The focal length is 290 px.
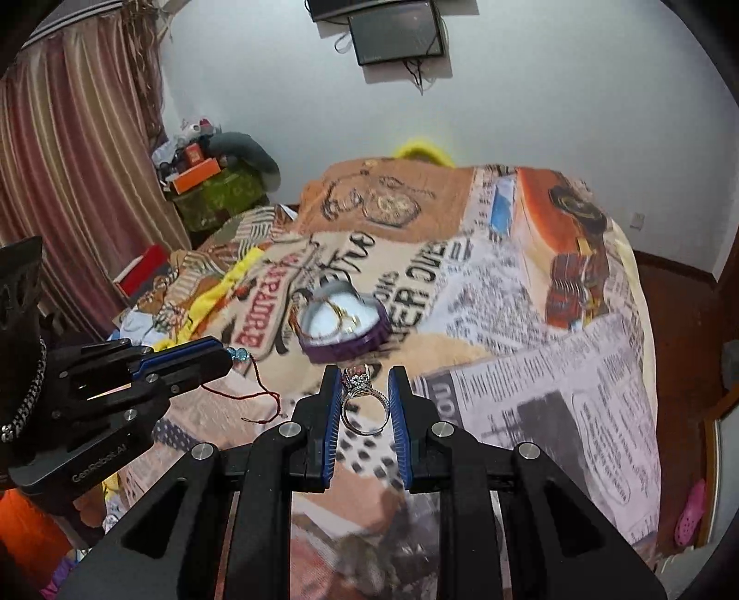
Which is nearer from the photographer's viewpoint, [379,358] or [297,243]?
[379,358]

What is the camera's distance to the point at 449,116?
1.068 m

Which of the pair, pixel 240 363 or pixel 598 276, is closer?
pixel 240 363

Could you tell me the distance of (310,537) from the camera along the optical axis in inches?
5.72

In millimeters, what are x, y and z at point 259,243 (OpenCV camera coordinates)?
(-381, -234, 1018)

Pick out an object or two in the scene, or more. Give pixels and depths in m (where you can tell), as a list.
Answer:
- clear stone (360, 401)
- bedspread (530, 323): 0.291 m
- striped curtain (69, 161)
- beads (240, 354): 0.349 m

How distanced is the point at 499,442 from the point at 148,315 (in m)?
0.973

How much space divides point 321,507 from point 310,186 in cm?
70.3

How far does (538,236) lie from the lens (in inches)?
19.27

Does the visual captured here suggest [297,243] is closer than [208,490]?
No

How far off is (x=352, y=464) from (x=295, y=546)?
81 millimetres

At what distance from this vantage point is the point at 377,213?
0.589 meters

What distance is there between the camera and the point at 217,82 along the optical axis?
48.88 inches

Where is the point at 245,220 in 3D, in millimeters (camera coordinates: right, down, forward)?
(-496, -367, 1126)

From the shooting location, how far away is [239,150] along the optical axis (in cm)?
137.1

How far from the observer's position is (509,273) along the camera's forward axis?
14.77 inches

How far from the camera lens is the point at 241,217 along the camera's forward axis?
1.153 meters

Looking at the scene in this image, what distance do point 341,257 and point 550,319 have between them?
1.101 ft
